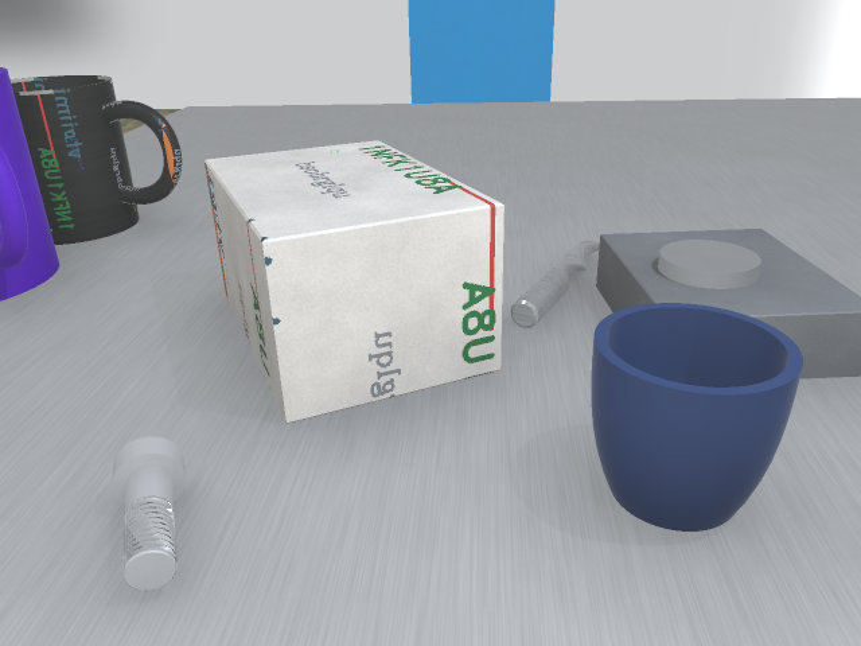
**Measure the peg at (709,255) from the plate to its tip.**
6 mm

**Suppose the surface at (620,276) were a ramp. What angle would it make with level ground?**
90°

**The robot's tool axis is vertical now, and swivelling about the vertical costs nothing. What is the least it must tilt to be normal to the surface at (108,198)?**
89°

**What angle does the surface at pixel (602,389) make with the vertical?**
2°

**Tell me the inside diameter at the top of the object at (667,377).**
43 mm

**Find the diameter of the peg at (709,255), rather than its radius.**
36 mm

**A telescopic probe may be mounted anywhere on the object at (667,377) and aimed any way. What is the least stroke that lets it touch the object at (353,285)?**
55 mm

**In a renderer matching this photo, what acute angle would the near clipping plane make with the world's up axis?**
26°

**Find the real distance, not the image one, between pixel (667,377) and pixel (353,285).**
98 mm

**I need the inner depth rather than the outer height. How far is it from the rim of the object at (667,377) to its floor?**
39 mm

